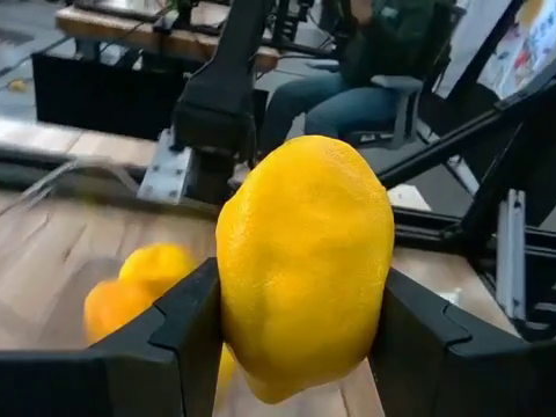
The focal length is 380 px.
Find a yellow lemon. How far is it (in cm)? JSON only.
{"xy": [305, 226], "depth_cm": 8.5}
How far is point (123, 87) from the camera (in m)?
1.31
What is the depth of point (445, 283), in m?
0.46
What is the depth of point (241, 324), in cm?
8.8
